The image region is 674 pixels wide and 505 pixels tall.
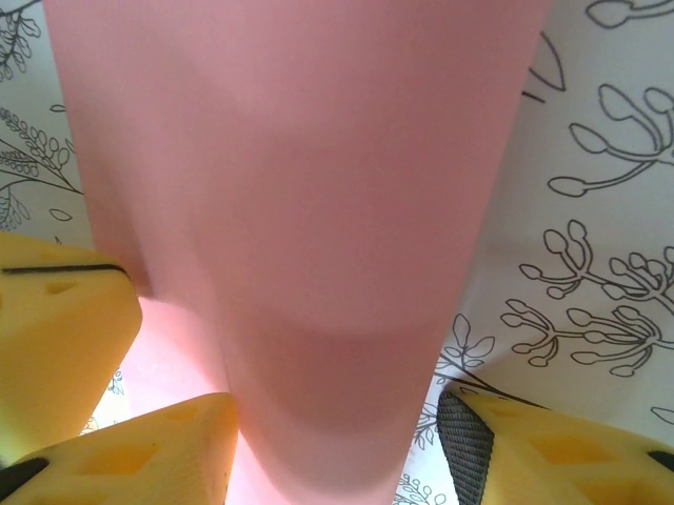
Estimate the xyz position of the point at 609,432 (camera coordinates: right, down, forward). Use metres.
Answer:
(0.045, 0.030, 0.068)

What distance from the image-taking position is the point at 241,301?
8.3 centimetres

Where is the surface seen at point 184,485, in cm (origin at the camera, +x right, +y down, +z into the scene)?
(-2.4, 3.6, 6.3)

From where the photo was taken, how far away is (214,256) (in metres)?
0.081

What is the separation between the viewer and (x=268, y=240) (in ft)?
0.242

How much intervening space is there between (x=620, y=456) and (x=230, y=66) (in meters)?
0.083

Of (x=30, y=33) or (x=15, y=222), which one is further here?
(x=15, y=222)

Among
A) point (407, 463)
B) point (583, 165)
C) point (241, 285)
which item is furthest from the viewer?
point (407, 463)

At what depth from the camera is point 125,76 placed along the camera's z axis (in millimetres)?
72

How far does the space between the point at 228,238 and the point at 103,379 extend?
41 mm

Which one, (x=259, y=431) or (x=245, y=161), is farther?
(x=259, y=431)

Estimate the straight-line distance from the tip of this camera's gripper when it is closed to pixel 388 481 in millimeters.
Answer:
29

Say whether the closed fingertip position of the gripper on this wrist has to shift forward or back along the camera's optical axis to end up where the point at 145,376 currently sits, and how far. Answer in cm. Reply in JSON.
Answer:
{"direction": "forward", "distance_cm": 2.5}

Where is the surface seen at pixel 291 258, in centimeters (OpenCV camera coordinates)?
(-0.9, 0.1, 7.4)

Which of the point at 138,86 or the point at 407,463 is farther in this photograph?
the point at 407,463

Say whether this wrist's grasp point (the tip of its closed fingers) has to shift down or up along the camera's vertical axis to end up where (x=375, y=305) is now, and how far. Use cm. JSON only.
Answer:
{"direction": "up", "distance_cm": 2.6}

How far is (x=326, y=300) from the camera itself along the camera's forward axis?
2.96 inches

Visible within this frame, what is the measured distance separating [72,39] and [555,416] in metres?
0.113

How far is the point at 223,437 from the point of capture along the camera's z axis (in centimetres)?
8.3

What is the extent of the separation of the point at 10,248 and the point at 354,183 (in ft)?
0.246

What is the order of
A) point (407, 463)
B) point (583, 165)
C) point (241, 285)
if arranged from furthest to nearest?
point (407, 463) → point (241, 285) → point (583, 165)

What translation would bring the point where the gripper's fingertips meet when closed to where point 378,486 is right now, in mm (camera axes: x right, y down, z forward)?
(9, 25, 12)

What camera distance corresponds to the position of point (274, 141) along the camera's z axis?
0.065 meters

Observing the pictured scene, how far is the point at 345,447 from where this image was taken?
9.4 centimetres

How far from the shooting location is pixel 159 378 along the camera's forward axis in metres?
0.115
